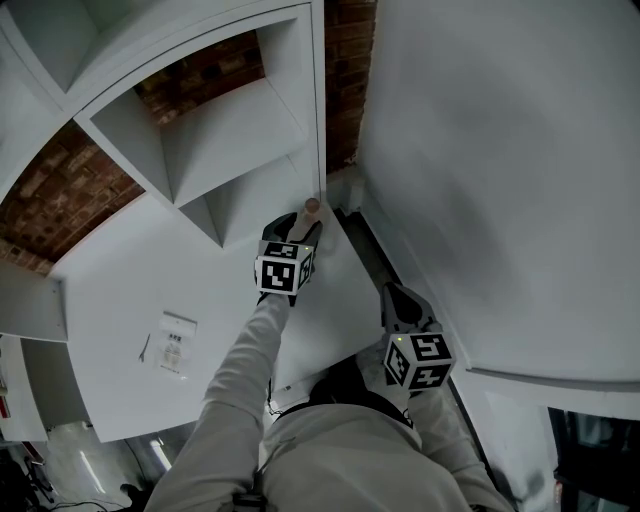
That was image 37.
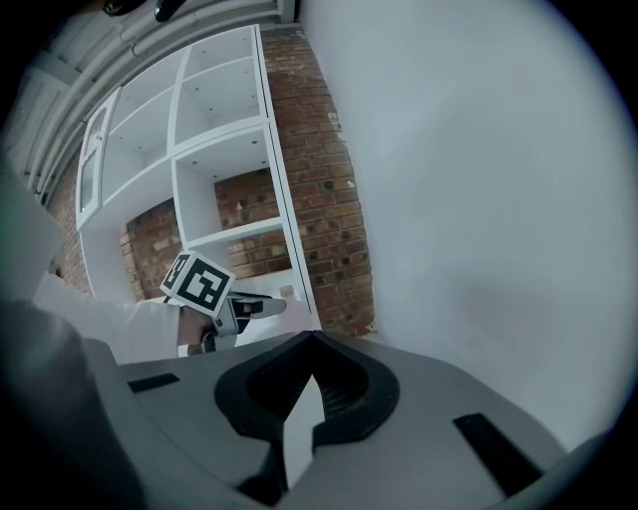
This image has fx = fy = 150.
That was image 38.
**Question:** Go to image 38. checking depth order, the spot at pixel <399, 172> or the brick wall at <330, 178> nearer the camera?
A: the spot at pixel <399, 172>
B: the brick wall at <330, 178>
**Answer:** A

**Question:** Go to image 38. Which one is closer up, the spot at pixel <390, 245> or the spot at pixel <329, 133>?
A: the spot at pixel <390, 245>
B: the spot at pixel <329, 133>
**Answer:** A

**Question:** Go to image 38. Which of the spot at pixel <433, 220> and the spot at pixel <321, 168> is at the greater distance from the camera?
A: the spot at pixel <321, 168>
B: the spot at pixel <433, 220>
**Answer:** A

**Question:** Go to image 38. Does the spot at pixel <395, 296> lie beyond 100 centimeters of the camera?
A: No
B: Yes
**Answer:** A

